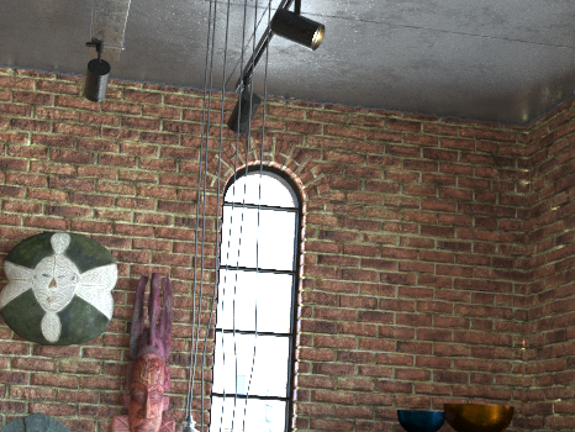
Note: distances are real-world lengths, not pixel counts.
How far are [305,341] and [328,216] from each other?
2.05ft

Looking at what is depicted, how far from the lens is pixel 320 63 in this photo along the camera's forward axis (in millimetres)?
4912

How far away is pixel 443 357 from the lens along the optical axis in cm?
534

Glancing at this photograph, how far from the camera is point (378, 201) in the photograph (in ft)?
17.7

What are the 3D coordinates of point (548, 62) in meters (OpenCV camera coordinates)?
(1.13, -0.66, 4.77)

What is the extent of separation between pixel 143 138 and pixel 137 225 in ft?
1.38

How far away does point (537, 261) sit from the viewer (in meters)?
5.37

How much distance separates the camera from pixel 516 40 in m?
4.53

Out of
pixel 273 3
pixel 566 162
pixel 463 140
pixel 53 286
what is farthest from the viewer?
pixel 463 140

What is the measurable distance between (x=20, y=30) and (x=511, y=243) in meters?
2.61

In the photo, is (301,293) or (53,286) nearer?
(53,286)

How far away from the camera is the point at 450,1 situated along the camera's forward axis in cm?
418

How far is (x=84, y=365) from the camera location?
4948 mm

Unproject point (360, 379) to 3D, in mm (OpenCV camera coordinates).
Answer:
(355, 790, 5218)

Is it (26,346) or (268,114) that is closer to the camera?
(26,346)

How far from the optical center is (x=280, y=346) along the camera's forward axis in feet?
17.4

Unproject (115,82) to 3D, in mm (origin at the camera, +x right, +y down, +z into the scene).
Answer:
(-828, -639, 5237)

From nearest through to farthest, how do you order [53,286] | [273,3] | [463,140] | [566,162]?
[273,3] < [53,286] < [566,162] < [463,140]

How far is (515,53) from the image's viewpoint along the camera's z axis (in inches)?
184

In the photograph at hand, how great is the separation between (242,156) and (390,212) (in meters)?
0.79

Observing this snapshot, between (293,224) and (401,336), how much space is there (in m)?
0.77

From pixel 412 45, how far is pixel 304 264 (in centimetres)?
124

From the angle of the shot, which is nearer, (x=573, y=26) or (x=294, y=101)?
(x=573, y=26)
